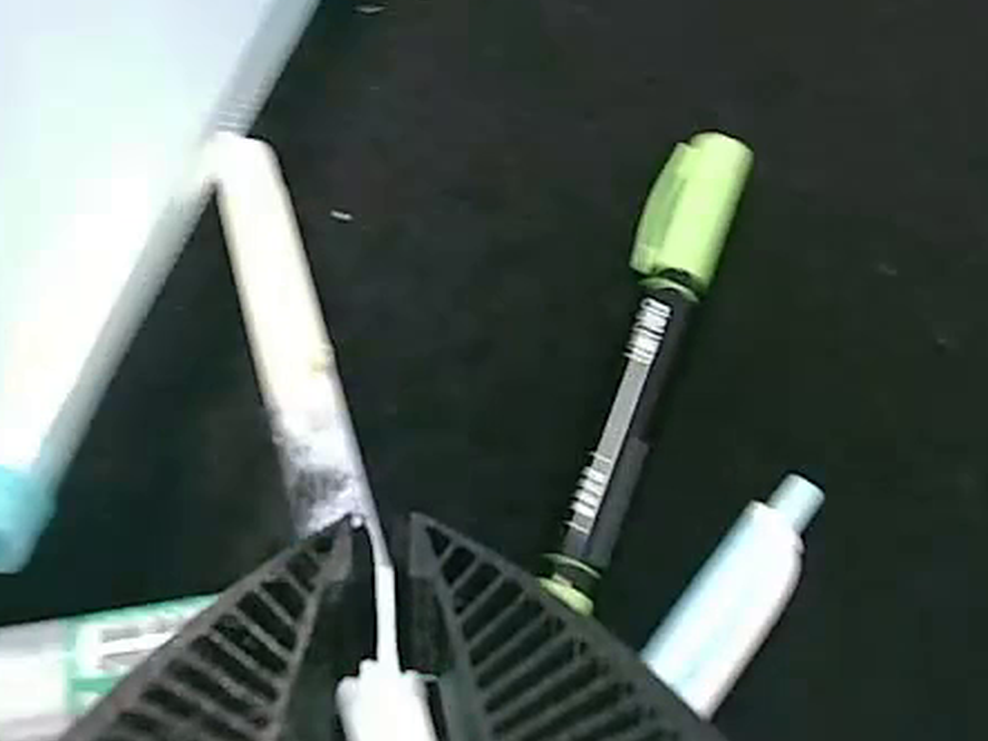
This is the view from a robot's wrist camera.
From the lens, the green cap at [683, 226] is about twenty-one centimetres away.
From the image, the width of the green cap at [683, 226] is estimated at two centimetres.
